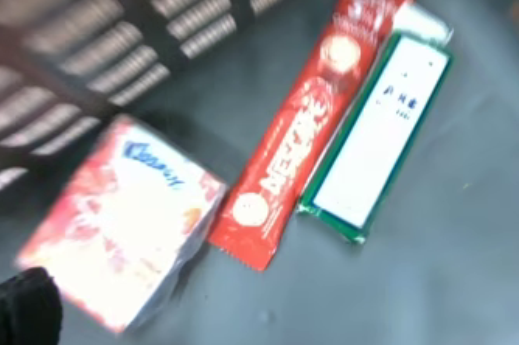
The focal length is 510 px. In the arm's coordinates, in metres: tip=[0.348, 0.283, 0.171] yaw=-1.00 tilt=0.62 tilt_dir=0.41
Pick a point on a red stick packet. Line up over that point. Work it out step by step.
Red stick packet: at (257, 210)
Going straight down, the gripper lands at: (278, 237)
Gap right in the image ≈ -0.009 m
Gap up in the image ≈ 0.012 m
Image right, in the arm's axes = (cos(yaw), sin(yaw)) = (cos(-1.00), sin(-1.00)) = (0.540, -0.841)
Image up, in the arm's axes = (-sin(yaw), cos(yaw)) = (0.841, 0.540)
Move = gap right × image right + gap up × image up = -0.009 × (0.540, -0.841) + 0.012 × (0.841, 0.540) = (0.005, 0.014) m
Target = tip + move = (0.348, 0.283) + (0.005, 0.014) = (0.353, 0.297) m
Length of the move = √(0.005² + 0.014²) = 0.015 m
Lined up already (within 0.02 m)? 0.015 < 0.02, so yes
